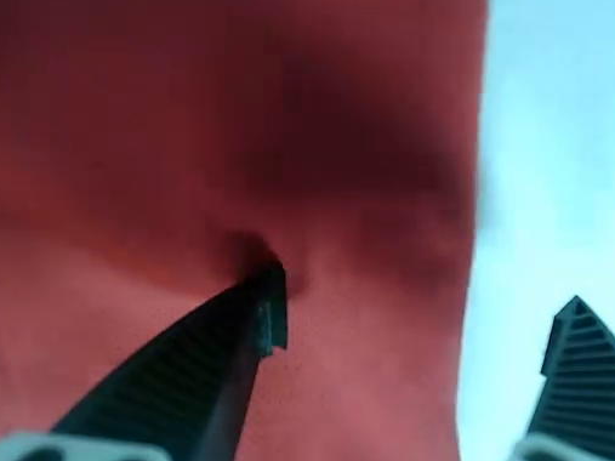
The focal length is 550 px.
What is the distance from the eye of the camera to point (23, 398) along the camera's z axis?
0.140 m

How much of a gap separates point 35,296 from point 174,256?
3.3 cm

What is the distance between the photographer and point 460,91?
116 millimetres

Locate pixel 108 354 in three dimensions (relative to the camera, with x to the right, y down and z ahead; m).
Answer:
(-0.050, 0.031, 0.140)

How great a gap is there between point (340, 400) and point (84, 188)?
86 mm

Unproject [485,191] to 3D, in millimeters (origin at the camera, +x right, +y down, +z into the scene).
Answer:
(42, -9, 128)

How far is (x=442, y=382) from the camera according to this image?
15.2cm

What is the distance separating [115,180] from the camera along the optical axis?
123 millimetres

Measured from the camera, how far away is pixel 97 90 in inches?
4.53

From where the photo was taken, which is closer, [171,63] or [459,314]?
[171,63]

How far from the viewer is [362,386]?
5.89 inches

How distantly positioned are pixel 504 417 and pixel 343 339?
0.057 meters

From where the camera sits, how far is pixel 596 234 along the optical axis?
13.4cm

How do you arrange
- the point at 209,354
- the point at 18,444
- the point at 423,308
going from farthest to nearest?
the point at 423,308
the point at 209,354
the point at 18,444

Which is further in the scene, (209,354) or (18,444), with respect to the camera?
(209,354)

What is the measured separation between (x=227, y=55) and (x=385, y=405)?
10.2 cm

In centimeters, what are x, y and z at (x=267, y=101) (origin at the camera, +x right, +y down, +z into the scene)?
(-0.8, -2.7, 11.5)

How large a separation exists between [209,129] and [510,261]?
0.264ft

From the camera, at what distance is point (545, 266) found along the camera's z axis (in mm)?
138

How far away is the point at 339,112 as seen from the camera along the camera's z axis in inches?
4.57

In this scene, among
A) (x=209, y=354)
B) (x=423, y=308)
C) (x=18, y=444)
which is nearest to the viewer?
(x=18, y=444)

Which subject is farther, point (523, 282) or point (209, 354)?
point (523, 282)

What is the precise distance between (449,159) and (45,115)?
8.8cm
